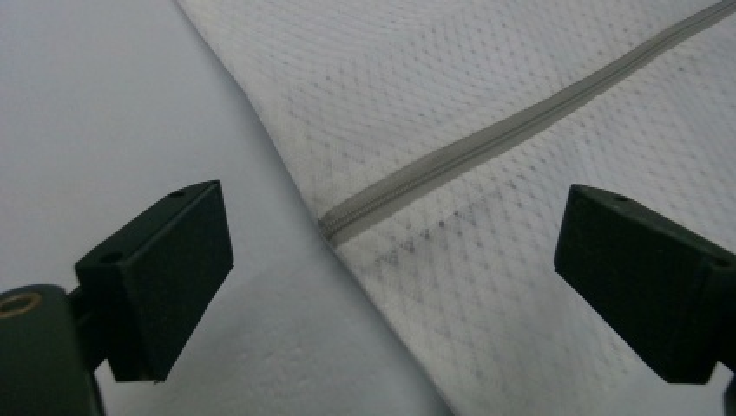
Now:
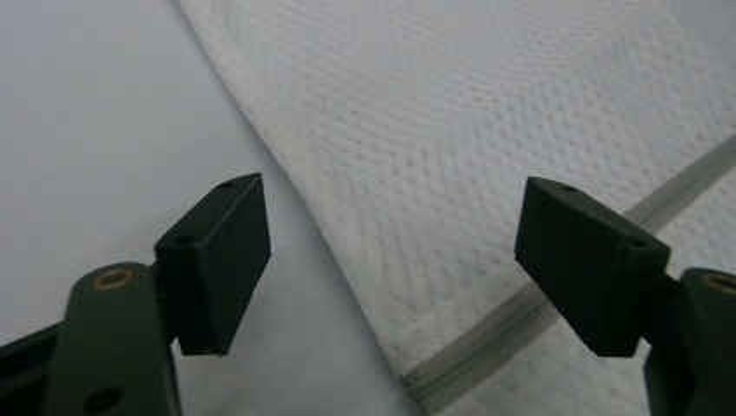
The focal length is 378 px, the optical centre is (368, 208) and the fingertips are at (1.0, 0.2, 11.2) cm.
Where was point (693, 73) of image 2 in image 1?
[597, 1]
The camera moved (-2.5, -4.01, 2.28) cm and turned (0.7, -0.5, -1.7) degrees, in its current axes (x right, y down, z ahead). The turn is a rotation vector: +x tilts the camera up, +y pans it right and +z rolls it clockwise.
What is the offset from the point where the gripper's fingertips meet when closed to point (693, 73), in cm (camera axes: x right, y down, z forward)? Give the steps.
Same point in image 1: (597, 1)
Lens distortion: small
Without the rotation = (597, 1) rotated by (-0.7, 0.5, 1.7) degrees = (606, 13)
Parallax in x = 606 − 693 = -87 px
Pixels from centre = 606 − 368 = 238 px
Depth = (focal length × move right − pixels from centre × move ahead) / parallax = (378 × (-2.5) − 238 × 2.28) / (-87) = (-945 − 542.64) / (-87) = -1487.64 / (-87) = 17.1 cm
Right of the camera ≈ 14.9 cm
Down from the camera ≈ -6.2 cm
Offset = (right, down, depth) − fingertips = (14.9, -6.2, 17.1) − (1.0, 0.2, 11.2) = (13.9, -6.4, 5.9) cm
Between the fingers? no
